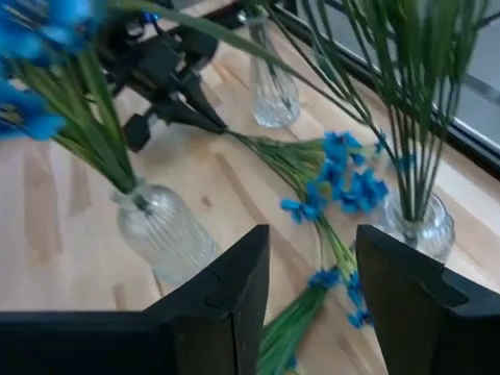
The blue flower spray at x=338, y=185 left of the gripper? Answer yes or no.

no

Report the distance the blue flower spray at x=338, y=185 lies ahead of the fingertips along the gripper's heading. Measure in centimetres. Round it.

26

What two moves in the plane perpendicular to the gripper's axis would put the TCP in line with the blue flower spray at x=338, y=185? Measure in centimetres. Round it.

right: 4, down: 8

